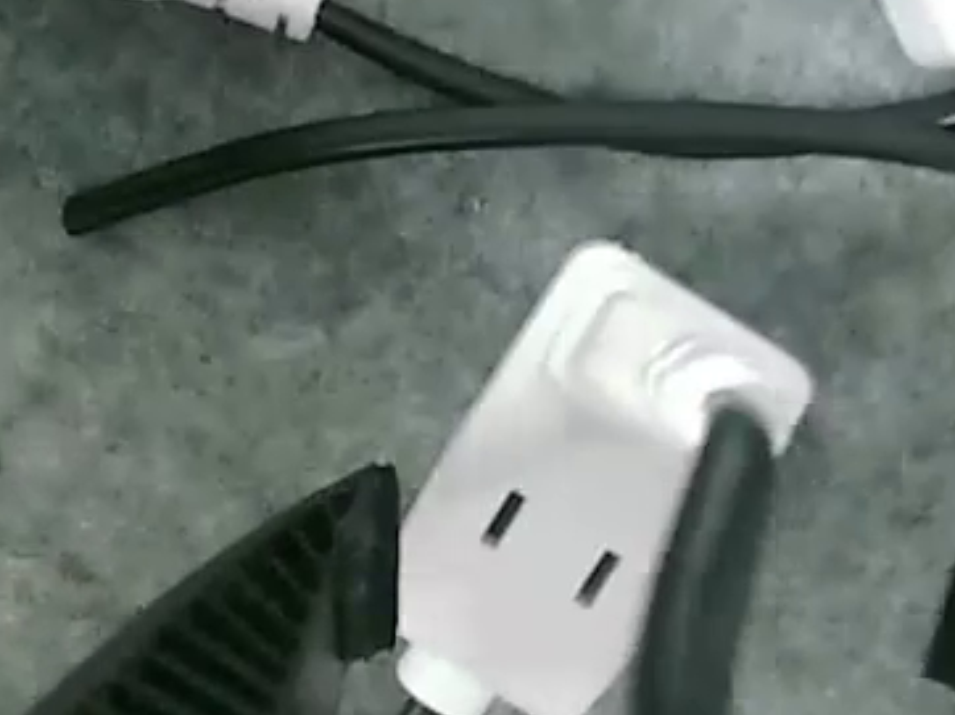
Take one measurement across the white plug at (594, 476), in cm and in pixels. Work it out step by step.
Actual size ≈ 5.7 cm
Opposite edges: (438, 710), (709, 304)
Size in the image = √((709 - 438)² + (710 - 304)²) = 488 px
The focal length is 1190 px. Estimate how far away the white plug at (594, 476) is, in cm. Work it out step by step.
Depth = focal length × actual size / size in the image = 1190 × 5.7 / 488 = 13.9 cm
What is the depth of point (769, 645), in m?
0.147
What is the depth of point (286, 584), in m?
0.108
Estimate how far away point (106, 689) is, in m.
0.092
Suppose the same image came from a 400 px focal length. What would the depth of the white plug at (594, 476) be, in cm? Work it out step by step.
Depth = focal length × actual size / size in the image = 400 × 5.7 / 488 = 4.7 cm
